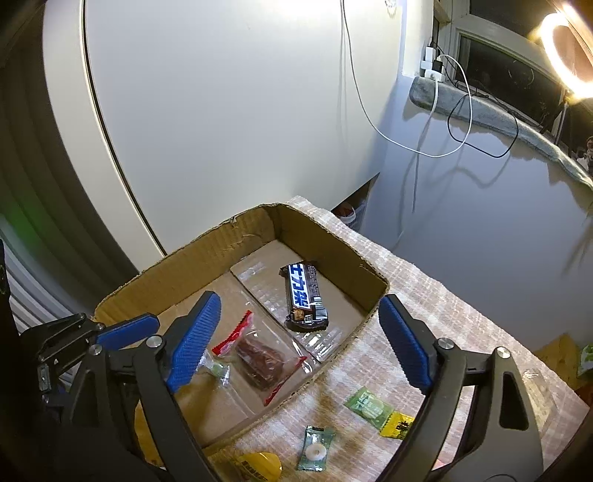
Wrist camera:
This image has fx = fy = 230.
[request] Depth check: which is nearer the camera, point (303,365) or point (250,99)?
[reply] point (303,365)
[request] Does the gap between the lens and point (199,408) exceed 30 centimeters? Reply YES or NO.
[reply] NO
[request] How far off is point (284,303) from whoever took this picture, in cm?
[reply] 23.4
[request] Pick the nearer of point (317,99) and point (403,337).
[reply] point (403,337)
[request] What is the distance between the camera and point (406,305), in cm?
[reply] 23.2
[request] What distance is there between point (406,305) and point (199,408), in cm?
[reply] 24.4
